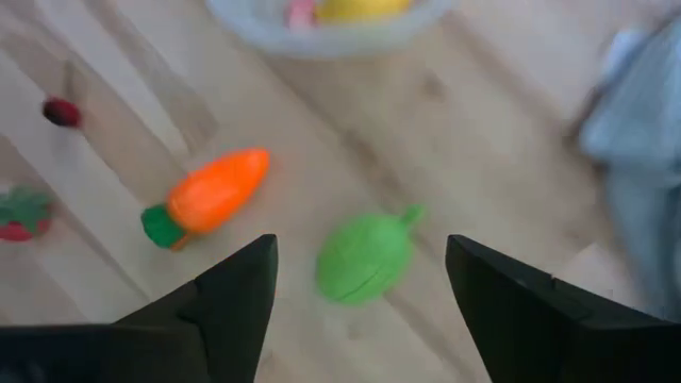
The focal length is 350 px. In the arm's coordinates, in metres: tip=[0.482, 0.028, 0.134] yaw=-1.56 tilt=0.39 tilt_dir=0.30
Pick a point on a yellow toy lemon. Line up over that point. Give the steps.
Yellow toy lemon: pixel (351, 15)
Spot straight below the gripper: (377, 223)
Error right in the image ≈ -0.015 m
Error up in the image ≈ 0.123 m
Image right, in the arm's axes = (cos(yaw), sin(yaw)) = (cos(-1.56), sin(-1.56)) = (0.011, -1.000)
Image up, in the arm's axes = (-sin(yaw), cos(yaw)) = (1.000, 0.011)
Move = error right × image right + error up × image up = -0.015 × (0.011, -1.000) + 0.123 × (1.000, 0.011) = (0.123, 0.016) m
Goal = tip + move = (0.482, 0.028) + (0.123, 0.016) = (0.605, 0.044) m
Length of the move = √(0.123² + 0.016²) = 0.124 m
Lined up before the move (within 0.02 m)? 0.124 ≥ 0.02, so no
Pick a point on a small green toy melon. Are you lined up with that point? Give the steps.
Small green toy melon: pixel (365, 255)
Spot straight below the gripper: (377, 223)
Error right in the image ≈ -0.006 m
Error up in the image ≈ -0.018 m
Image right, in the arm's axes = (cos(yaw), sin(yaw)) = (cos(-1.56), sin(-1.56)) = (0.011, -1.000)
Image up, in the arm's axes = (-sin(yaw), cos(yaw)) = (1.000, 0.011)
Move = error right × image right + error up × image up = -0.006 × (0.011, -1.000) + (-0.018) × (1.000, 0.011) = (-0.018, 0.006) m
Goal = tip + move = (0.482, 0.028) + (-0.018, 0.006) = (0.464, 0.034) m
Length of the move = √((-0.018)² + 0.006²) = 0.019 m
Lined up (within 0.02 m)? 0.019 < 0.02, so yes
